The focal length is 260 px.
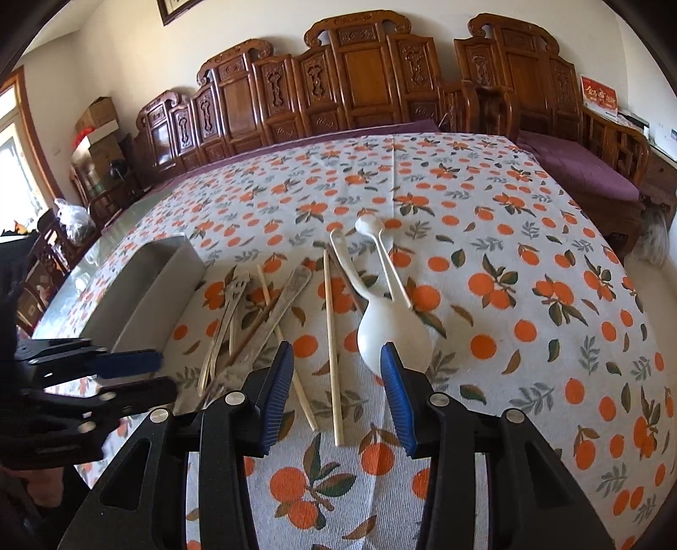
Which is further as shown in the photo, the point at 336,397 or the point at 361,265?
the point at 361,265

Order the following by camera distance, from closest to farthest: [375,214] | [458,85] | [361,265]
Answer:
[361,265] → [375,214] → [458,85]

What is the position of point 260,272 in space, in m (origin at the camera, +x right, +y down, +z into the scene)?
(-0.084, -0.015, 0.277)

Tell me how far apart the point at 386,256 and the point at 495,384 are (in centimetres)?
15.1

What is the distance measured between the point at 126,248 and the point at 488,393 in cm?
71.3

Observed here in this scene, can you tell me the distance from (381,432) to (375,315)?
8.0cm

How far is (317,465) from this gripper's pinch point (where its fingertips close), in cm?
7.9

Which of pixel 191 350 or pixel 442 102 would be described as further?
pixel 442 102

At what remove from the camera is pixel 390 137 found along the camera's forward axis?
54.0 cm

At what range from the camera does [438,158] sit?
41.1 cm

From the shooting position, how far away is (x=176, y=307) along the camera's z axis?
0.255 metres

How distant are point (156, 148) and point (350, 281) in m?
2.001

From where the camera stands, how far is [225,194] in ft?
1.632

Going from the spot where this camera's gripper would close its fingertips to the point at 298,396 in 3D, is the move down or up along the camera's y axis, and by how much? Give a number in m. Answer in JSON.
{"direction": "down", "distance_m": 0.042}

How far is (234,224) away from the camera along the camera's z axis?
0.382 m

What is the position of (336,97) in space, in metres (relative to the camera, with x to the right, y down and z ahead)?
(-0.002, -0.912, 1.022)

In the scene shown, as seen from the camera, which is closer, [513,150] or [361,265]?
[361,265]

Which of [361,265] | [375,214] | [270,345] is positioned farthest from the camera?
[375,214]

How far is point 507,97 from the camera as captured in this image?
46.3 centimetres

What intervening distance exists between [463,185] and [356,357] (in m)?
0.299

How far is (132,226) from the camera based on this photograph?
59.8cm

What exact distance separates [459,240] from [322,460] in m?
0.239

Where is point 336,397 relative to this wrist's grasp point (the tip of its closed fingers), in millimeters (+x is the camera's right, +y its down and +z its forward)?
(-1, 39, 36)

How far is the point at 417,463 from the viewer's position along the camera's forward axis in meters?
0.126

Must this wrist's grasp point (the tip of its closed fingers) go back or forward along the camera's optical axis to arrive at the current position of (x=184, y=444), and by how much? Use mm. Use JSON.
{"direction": "back", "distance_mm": 68}

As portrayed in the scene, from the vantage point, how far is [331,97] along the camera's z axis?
102.7cm

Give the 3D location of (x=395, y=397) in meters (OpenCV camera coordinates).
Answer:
(0.022, 0.042, 0.090)
